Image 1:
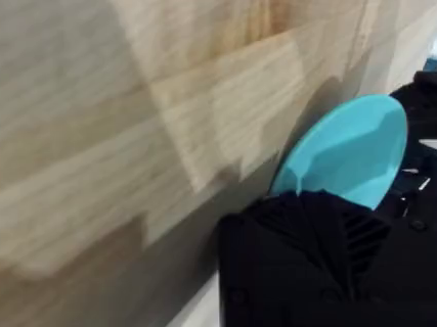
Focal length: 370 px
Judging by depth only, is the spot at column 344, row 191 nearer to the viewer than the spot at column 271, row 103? No.
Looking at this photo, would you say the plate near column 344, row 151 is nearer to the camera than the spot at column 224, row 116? No.
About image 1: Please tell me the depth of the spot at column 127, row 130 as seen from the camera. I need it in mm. 84 millimetres.
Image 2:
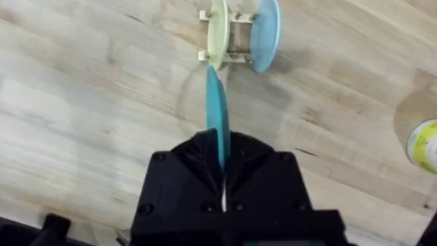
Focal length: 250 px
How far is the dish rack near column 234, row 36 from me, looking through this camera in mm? 455 millimetres.
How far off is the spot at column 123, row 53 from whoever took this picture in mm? 450 millimetres.
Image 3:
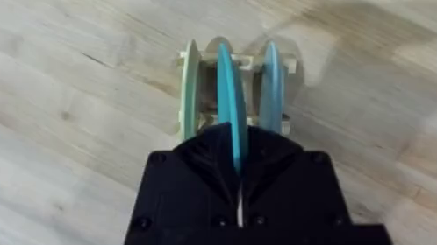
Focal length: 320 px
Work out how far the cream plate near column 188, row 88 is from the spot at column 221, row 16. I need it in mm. 131 millimetres.
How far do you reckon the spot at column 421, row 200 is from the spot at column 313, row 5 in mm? 249 millimetres.
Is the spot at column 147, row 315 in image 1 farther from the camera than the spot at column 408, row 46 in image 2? No.
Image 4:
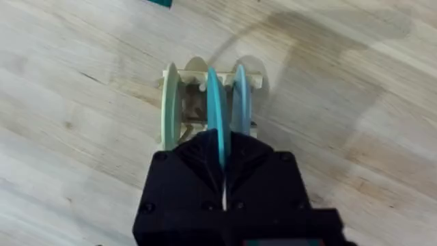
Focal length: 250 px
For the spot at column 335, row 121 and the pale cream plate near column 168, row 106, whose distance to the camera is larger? The spot at column 335, row 121.
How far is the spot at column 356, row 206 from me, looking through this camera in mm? 352 millimetres.
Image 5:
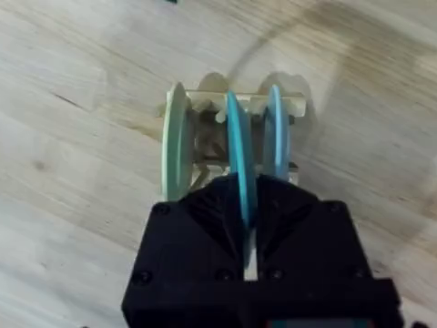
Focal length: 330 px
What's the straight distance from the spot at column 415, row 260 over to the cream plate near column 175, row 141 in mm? 272 millimetres.
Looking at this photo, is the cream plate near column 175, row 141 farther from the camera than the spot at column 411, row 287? No.
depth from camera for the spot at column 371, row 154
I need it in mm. 300 millimetres.
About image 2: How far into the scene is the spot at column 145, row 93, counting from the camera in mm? 468 millimetres.
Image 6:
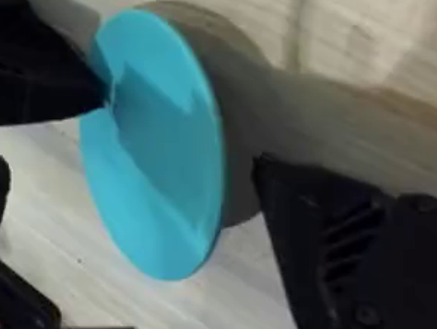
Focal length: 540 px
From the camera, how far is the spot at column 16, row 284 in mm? 385 millimetres.
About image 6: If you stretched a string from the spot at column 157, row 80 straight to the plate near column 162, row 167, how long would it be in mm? 37 millimetres.
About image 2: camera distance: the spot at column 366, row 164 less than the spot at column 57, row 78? No.
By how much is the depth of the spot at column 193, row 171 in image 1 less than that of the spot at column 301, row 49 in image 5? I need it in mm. 168 millimetres.
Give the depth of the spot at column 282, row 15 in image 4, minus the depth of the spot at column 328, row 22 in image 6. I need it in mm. 104 millimetres.
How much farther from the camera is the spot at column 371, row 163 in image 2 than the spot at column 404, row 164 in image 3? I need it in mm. 179 millimetres.
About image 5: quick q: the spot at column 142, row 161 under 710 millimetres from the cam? Yes.
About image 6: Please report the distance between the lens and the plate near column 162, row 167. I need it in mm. 224 millimetres.
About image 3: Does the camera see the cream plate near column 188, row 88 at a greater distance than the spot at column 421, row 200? No.
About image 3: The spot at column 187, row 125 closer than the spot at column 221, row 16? Yes.
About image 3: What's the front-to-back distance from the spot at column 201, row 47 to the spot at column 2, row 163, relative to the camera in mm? 91 millimetres.
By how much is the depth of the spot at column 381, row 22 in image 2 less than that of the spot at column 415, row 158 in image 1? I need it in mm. 1231 millimetres.
